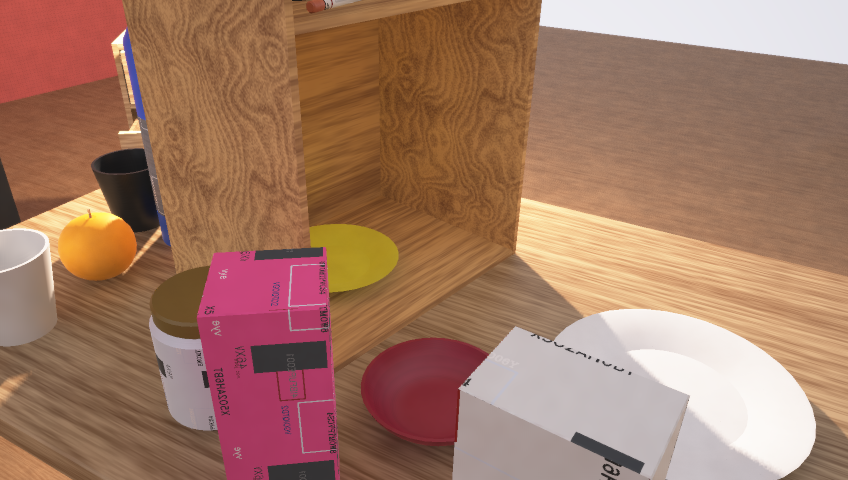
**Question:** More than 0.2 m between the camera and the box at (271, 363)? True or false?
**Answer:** True.

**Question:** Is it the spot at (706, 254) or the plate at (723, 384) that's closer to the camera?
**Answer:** The plate at (723, 384).

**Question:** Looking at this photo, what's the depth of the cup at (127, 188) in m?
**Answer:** ~0.757 m.

